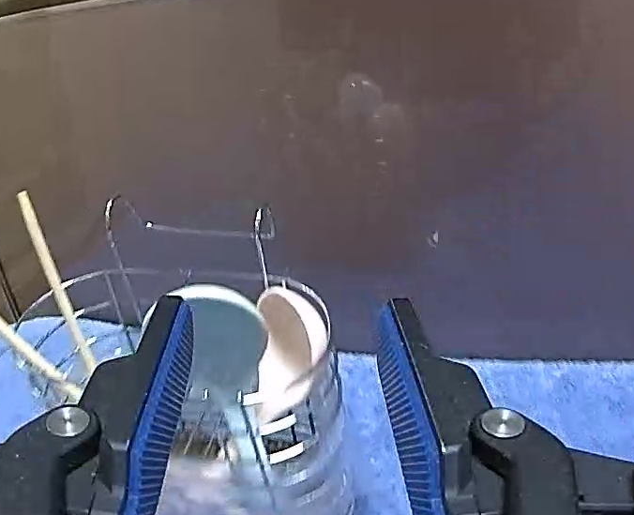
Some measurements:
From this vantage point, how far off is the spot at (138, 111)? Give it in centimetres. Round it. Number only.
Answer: 36
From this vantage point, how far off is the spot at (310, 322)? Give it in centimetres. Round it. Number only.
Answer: 23
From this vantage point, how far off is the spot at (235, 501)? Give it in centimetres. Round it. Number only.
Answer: 25
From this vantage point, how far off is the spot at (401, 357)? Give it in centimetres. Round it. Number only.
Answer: 11
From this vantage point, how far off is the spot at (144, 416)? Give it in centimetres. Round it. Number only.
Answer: 9
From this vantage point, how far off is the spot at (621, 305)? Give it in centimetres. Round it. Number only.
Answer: 34
